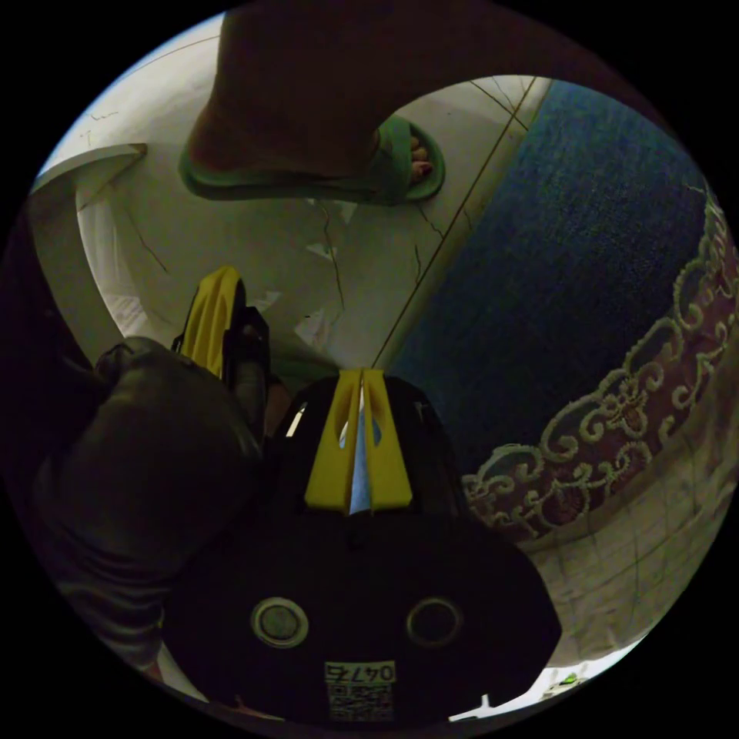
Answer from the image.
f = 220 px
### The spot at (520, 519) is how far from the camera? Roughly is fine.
~13 cm

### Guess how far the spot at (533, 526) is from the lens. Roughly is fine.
~11 cm

